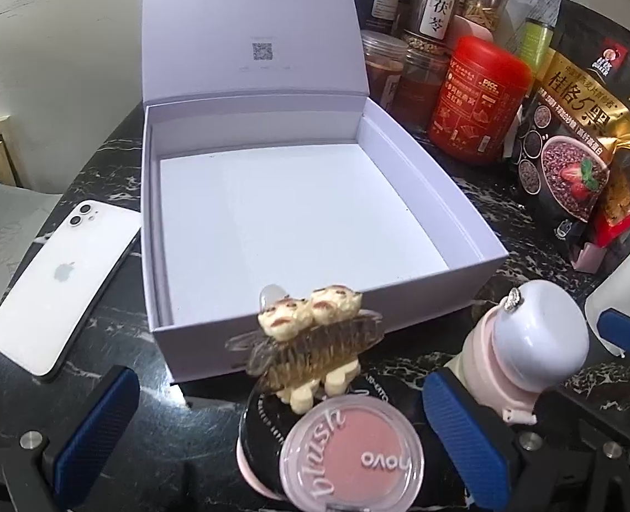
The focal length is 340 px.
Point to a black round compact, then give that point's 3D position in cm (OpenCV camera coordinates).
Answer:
(261, 426), at (-1.9, 6.4, 11.6)

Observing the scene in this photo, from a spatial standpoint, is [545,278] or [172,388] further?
[545,278]

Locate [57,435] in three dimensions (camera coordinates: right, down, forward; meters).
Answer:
(-0.062, 0.045, 0.057)

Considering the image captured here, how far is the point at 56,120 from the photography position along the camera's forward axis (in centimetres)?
51.7

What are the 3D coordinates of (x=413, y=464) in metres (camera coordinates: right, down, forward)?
(0.040, 0.080, 0.110)

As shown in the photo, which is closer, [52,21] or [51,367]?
[51,367]

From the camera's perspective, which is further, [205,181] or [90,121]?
[90,121]

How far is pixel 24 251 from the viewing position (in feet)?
1.617

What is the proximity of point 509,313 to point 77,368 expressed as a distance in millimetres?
231

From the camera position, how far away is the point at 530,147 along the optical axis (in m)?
0.345

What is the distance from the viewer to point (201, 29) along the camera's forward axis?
25.3 cm

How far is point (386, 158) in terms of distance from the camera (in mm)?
318

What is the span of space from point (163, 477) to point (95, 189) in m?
0.244

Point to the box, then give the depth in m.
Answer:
(321, 210), 0.278 m

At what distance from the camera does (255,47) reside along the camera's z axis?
0.899ft

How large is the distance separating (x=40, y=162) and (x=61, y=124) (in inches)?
5.74

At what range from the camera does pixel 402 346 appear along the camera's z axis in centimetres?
21.3

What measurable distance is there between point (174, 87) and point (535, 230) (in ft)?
1.343

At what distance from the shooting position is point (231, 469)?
146 millimetres
